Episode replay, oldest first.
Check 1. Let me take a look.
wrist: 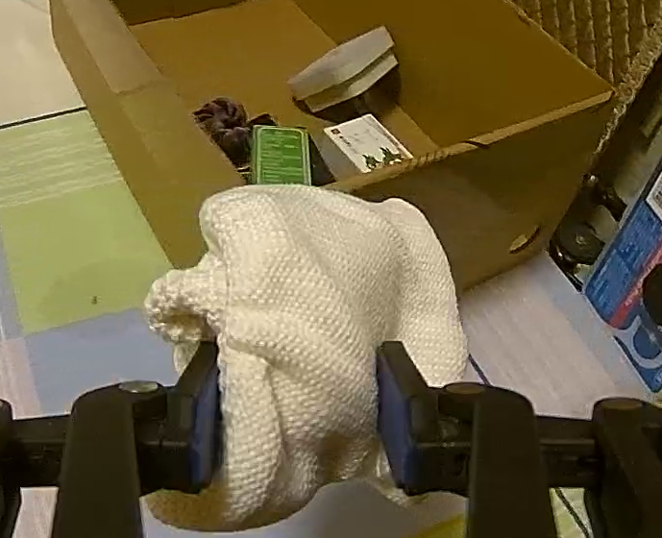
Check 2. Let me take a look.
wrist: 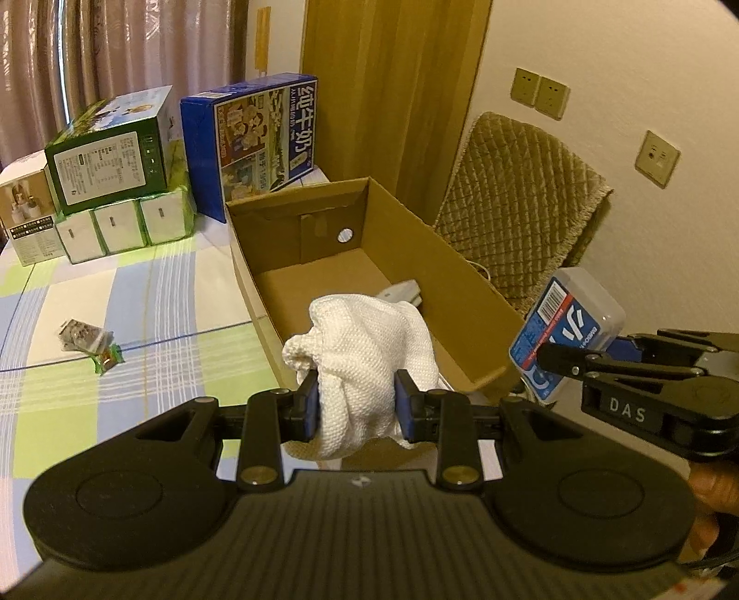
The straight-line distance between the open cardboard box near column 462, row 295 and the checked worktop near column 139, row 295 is 45.4 cm.
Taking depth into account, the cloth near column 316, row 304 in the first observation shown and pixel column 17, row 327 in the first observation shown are 27.9 cm apart.
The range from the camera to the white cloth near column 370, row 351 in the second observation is 13.8 cm.
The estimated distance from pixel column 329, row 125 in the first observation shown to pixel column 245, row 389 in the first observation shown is 39.1 cm.
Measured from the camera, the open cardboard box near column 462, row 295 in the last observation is 38.2 cm away.
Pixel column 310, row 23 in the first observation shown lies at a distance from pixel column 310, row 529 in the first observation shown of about 42.1 cm.
